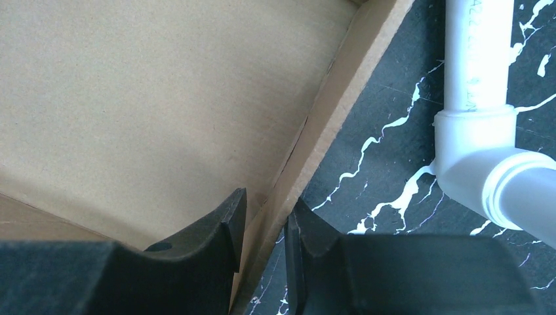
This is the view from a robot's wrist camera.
### Which way is the box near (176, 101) from the fingertips, left or right, and how far? Use millimetres.
left: 46

### Which way is the white pipe near (485, 168), left or right of the gripper jaws?
right

### How far is the white pipe near (485, 168) from me, looking through this camera? Use millimetres. Digits only.
119

### How far should I advance the hand so its fingertips are level with the box? Use millimetres. Digits only.
40

